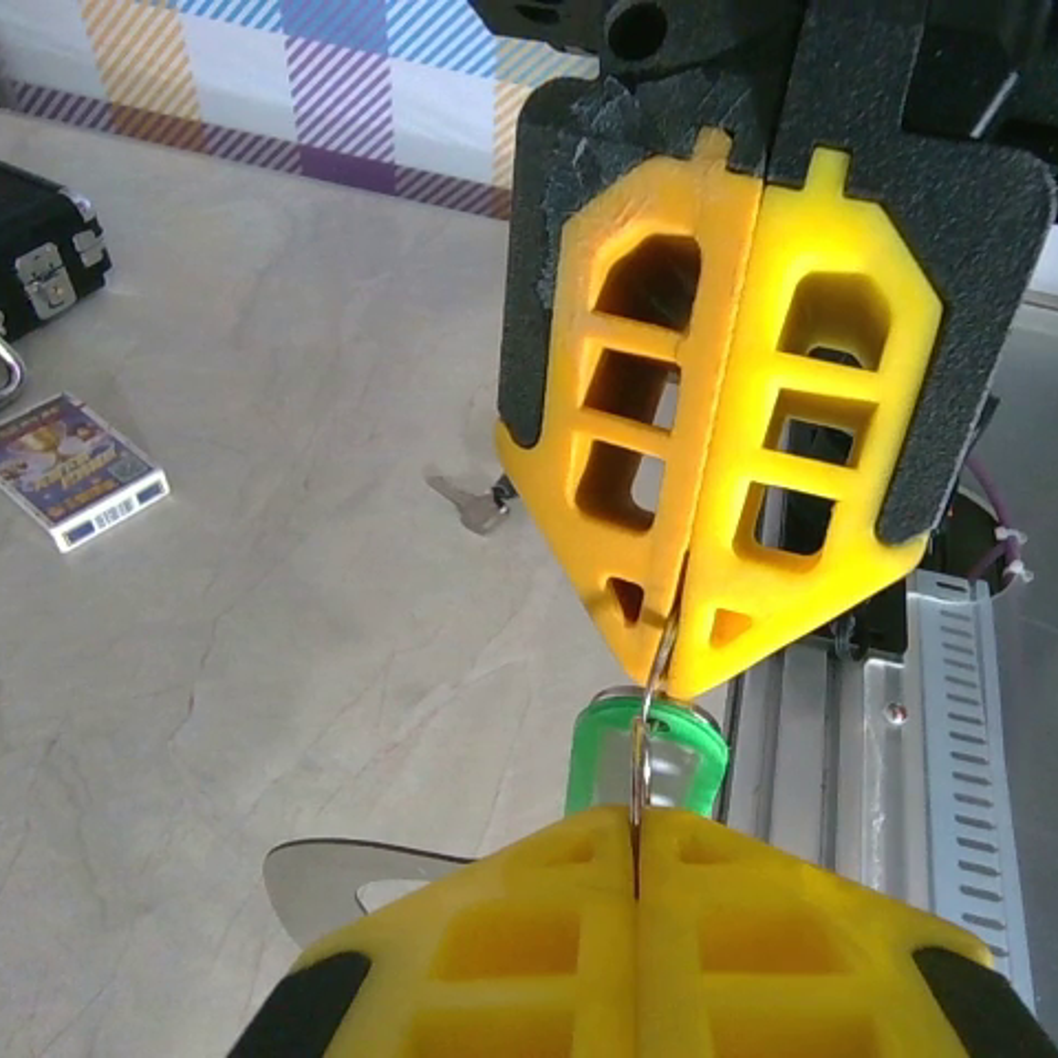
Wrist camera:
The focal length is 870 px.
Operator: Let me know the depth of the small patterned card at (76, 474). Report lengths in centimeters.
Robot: That's 43.5 centimeters.
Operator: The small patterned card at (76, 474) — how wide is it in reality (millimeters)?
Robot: I'd say 60 millimeters.
